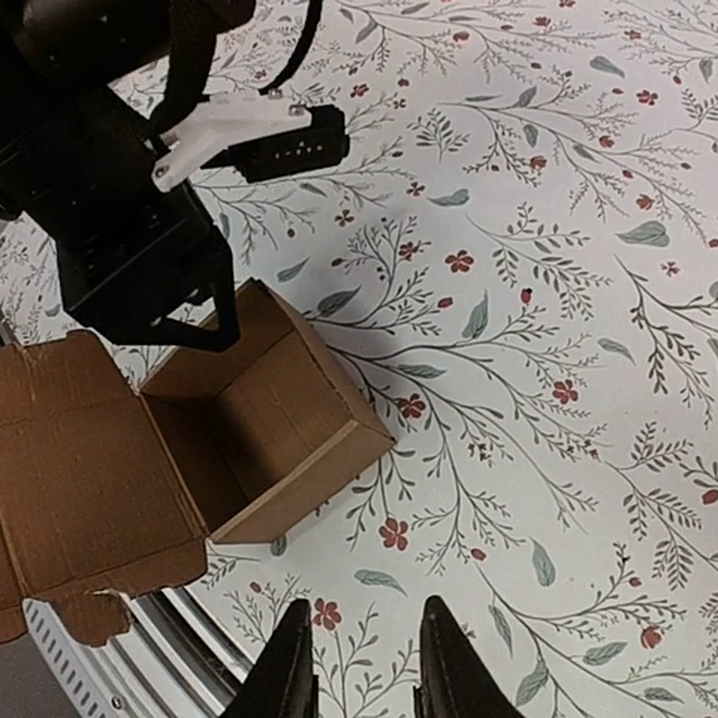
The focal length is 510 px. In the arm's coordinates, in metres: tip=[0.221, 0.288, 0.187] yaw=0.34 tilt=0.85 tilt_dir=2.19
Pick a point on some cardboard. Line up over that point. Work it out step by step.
Cardboard: at (91, 489)
Spot straight below the gripper: (466, 570)
Gap right in the picture ≈ -0.166 m
Gap up in the picture ≈ 0.038 m
Picture right, in the arm's axes = (cos(yaw), sin(yaw)) = (cos(0.34), sin(0.34)) = (0.943, 0.333)
Picture up, in the arm's axes = (-sin(yaw), cos(yaw)) = (-0.333, 0.943)
Move = gap right * picture right + gap up * picture up = -0.166 * (0.943, 0.333) + 0.038 * (-0.333, 0.943) = (-0.169, -0.019) m
New position = tip + move = (0.221, 0.288) + (-0.169, -0.019) = (0.052, 0.269) m
Length of the move = sqrt((-0.169)^2 + (-0.019)^2) = 0.170 m
Already lined up (within 0.02 m)? 0.170 >= 0.02, so no
